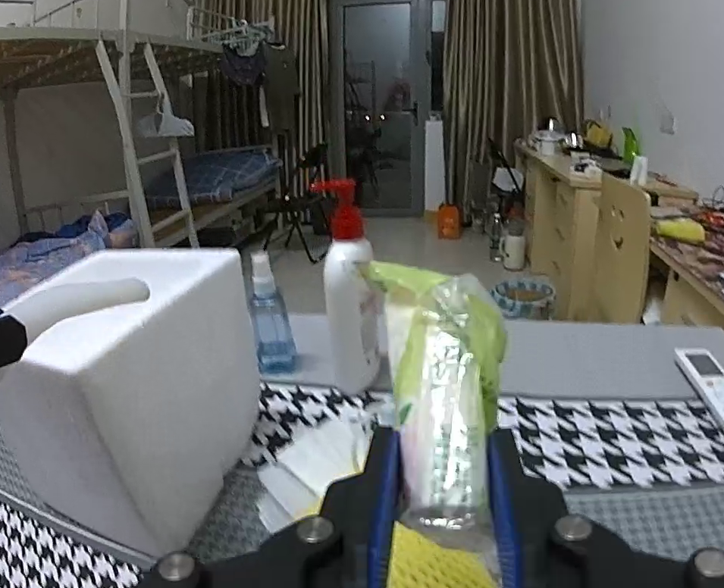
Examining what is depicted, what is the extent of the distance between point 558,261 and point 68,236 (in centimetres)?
229.2

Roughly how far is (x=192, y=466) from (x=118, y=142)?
346.9cm

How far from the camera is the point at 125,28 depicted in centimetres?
167.4

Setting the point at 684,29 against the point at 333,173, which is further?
the point at 333,173

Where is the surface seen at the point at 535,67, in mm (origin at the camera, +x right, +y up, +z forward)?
(1333, 1877, 3281)

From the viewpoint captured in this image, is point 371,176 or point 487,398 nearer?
point 487,398

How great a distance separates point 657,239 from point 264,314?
2.894 ft

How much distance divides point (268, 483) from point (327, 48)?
396.5cm

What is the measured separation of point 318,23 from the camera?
3.45 m

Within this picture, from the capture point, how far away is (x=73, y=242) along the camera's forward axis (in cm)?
155.0

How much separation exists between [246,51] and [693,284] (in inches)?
116.33

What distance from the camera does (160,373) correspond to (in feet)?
0.91

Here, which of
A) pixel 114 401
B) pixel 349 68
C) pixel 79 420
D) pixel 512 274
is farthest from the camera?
pixel 349 68

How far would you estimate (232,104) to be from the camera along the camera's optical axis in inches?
150.96

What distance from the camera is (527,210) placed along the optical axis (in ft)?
9.33

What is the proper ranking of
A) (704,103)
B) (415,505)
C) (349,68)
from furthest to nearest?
(349,68) > (704,103) > (415,505)

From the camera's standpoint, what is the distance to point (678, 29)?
1.53 meters

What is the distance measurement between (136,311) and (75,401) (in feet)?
0.24

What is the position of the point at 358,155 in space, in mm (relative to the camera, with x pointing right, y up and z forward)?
(-53, 1229, 4030)

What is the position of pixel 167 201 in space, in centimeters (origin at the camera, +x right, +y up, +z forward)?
(-138.3, 64.9, 303.9)

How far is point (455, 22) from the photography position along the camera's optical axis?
3.26 meters

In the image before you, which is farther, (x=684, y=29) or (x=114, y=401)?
(x=684, y=29)

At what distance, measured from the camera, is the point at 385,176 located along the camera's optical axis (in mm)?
4052
